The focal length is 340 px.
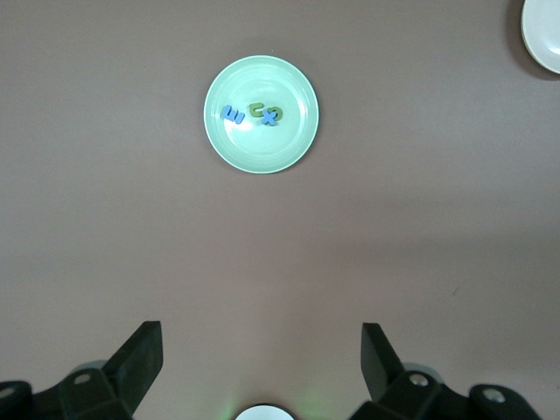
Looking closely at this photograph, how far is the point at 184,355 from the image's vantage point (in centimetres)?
69.4

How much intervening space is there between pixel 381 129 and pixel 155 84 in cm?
41.6

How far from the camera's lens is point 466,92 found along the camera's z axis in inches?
23.63

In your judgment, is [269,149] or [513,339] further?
[513,339]

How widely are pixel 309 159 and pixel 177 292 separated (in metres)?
0.37

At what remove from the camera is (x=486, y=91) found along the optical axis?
1.967 feet

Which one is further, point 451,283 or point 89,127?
point 451,283

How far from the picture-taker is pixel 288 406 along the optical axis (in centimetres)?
71.0

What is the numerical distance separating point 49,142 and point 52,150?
0.60 inches

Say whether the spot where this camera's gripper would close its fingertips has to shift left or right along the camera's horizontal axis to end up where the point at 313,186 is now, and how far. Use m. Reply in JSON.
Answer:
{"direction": "right", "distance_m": 0.068}

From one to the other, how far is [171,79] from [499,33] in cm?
57.8

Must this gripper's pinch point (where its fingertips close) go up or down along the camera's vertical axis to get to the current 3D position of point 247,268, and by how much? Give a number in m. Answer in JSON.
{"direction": "down", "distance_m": 0.044}

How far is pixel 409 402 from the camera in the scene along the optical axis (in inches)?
3.68

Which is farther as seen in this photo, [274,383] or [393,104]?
[274,383]

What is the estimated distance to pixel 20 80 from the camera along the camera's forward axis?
606 millimetres

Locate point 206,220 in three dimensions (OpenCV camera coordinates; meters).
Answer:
(-0.144, 0.014, 0.646)

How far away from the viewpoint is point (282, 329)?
68.1 cm

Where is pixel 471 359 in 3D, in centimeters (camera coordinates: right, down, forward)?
(38.5, 29.7, 68.6)

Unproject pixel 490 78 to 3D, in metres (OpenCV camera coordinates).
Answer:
(0.368, -0.240, 0.596)

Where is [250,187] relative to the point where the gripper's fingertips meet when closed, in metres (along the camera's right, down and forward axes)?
(-0.049, -0.111, 0.470)

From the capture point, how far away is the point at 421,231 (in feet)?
2.11

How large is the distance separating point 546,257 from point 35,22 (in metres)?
1.03

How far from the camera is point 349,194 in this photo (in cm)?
63.4

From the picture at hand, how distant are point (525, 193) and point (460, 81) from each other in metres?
0.24

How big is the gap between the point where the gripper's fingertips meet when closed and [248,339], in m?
0.56
